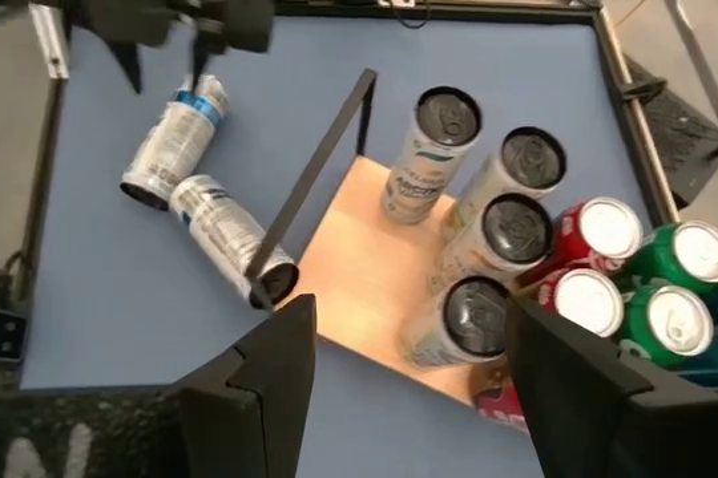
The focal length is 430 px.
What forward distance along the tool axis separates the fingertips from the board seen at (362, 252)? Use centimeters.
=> approx. 31.7 cm
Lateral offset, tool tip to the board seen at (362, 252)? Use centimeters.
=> 2.4 cm to the left
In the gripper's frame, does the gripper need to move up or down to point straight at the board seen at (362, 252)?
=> down
